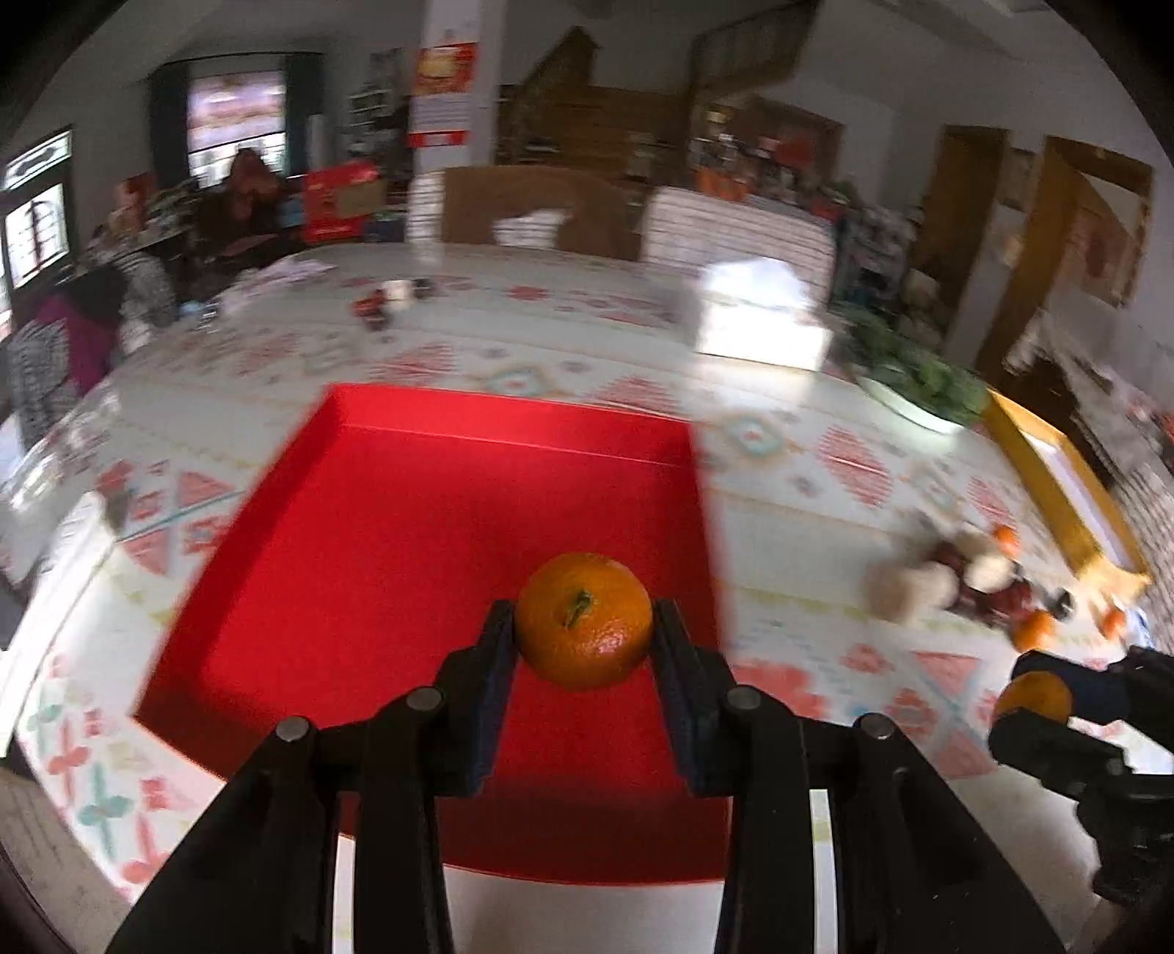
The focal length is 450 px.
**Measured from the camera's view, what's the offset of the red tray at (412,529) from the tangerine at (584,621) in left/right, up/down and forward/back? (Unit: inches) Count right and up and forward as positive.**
-3.5, 0.5, 4.6

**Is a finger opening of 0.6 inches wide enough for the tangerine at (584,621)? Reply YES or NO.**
NO.

